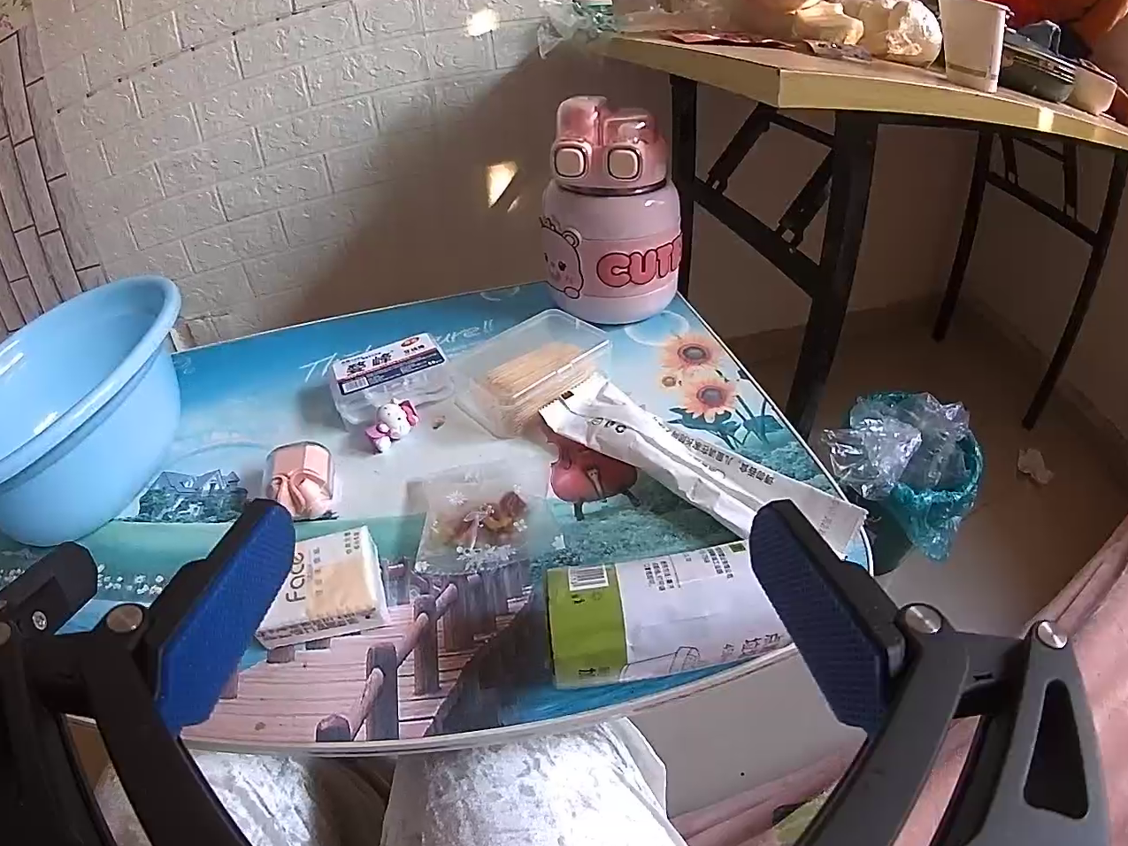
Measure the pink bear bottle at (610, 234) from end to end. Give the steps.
Actual span ≈ 16.2 cm
Edge pixels: (603, 98), (616, 323)
Span in the image = √((616 − 603)² + (323 − 98)²) = 225 px
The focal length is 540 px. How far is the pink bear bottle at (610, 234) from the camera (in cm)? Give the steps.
Depth = focal length × actual span / span in the image = 540 × 16.2 / 225 = 38.9 cm
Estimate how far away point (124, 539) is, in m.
0.255
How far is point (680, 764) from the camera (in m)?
0.535
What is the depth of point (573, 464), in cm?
29.1
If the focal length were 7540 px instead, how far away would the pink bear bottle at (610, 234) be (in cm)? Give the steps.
Depth = focal length × actual span / span in the image = 7540 × 16.2 / 225 = 542.9 cm
